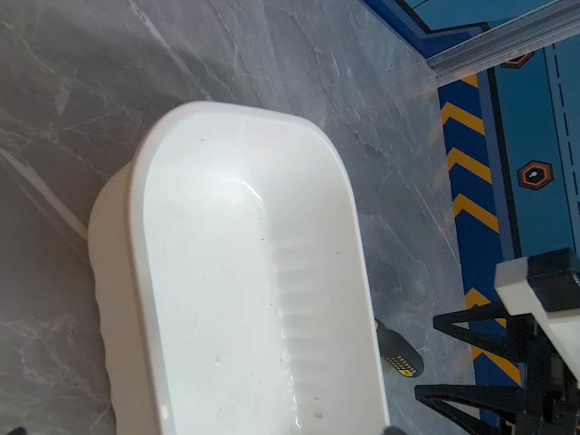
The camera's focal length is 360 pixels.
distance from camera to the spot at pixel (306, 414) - 27 cm
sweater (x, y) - no sweater in this image
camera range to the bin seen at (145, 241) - 12 cm
